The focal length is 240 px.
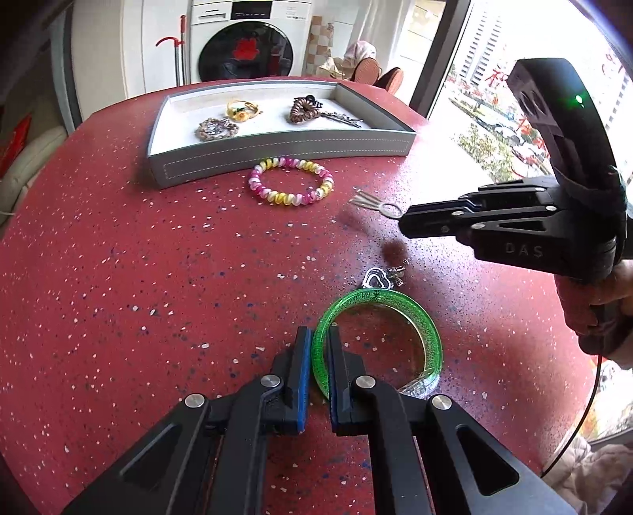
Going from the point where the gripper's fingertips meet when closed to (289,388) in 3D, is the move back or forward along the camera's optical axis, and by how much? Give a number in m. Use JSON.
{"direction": "back", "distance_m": 0.057}

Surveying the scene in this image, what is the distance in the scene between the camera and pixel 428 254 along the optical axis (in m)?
0.18

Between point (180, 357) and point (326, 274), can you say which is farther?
point (326, 274)

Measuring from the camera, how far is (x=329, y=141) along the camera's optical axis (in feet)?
0.71

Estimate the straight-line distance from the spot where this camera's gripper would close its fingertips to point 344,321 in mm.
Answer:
20

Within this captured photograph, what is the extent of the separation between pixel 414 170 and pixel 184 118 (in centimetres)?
32.1

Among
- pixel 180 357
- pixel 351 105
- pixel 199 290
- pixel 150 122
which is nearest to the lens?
pixel 180 357

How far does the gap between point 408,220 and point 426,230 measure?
0.052 ft

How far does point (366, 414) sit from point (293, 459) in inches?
2.55

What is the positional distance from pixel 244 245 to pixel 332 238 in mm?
63

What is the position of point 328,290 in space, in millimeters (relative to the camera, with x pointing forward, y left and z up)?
(153, -6, -12)

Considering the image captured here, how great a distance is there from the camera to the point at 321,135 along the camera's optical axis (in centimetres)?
20.6

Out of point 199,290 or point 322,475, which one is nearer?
point 322,475

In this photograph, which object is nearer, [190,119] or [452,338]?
[452,338]

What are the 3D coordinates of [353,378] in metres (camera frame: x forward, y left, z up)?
(0.081, -0.012, -0.038)

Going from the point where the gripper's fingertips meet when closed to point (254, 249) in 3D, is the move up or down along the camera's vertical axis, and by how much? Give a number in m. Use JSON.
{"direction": "up", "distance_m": 0.049}

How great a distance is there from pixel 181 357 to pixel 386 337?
0.12 meters

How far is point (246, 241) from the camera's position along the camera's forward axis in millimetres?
163

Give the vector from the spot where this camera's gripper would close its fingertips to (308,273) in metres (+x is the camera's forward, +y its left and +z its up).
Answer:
(0.026, 0.006, 0.033)

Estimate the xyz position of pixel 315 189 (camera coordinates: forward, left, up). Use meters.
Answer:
(0.205, 0.003, 0.071)

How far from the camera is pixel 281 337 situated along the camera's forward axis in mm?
131

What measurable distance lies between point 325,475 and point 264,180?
8.61 inches

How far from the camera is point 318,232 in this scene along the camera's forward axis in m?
0.18

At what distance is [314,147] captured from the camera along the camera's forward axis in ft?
0.71

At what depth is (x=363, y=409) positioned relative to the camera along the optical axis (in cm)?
6.7

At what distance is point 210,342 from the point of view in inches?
4.80

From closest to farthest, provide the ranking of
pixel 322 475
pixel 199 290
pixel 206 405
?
pixel 206 405 < pixel 322 475 < pixel 199 290
